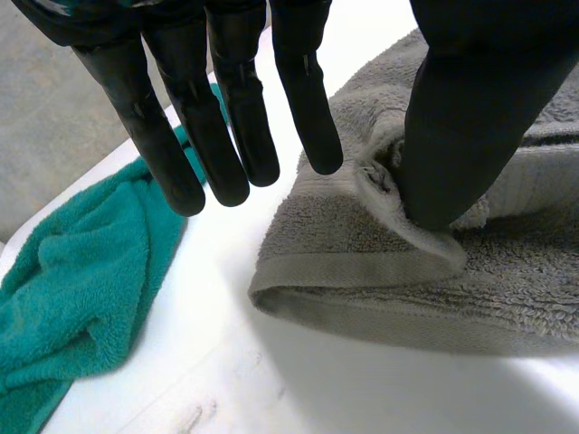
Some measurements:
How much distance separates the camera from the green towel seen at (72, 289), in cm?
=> Estimated at 24.0 centimetres.
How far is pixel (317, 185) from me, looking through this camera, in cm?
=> The depth is 22.0 centimetres.
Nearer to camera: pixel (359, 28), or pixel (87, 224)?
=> Pixel (87, 224) is closest.
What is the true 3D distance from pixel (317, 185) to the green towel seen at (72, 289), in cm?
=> approx 18.0 centimetres
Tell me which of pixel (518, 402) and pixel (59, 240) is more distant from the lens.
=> I think pixel (59, 240).
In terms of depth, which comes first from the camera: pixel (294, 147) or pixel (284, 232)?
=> Pixel (284, 232) is closer.
